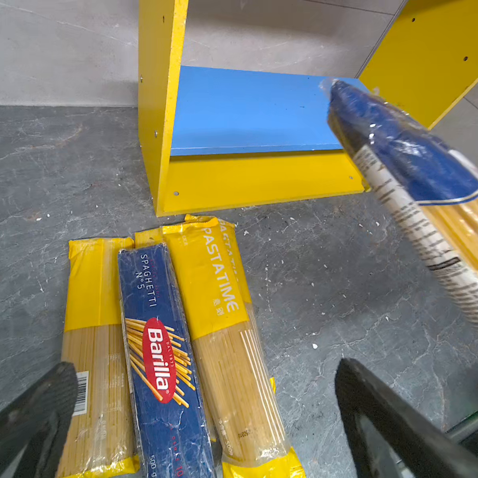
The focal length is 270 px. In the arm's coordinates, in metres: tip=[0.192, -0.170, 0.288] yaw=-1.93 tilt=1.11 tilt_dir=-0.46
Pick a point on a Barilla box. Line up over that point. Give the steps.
Barilla box: pixel (166, 400)
Going straight down, the gripper lands at: (160, 418)
Error right in the picture ≈ 0.005 m
Error up in the picture ≈ 0.013 m
Picture right, in the arm's axes = (cos(yaw), sin(yaw)) = (cos(-1.93), sin(-1.93)) = (-0.352, -0.936)
Picture up, in the arm's axes = (-sin(yaw), cos(yaw)) = (0.936, -0.352)
Move = error right × picture right + error up × picture up = 0.005 × (-0.352, -0.936) + 0.013 × (0.936, -0.352) = (0.010, -0.009) m
Goal = tip + move = (0.192, -0.170) + (0.010, -0.009) = (0.202, -0.179) m
Distance to move = √(0.010² + (-0.009)²) = 0.013 m
Lined up to begin with (within 0.02 m)? 0.013 < 0.02, so yes
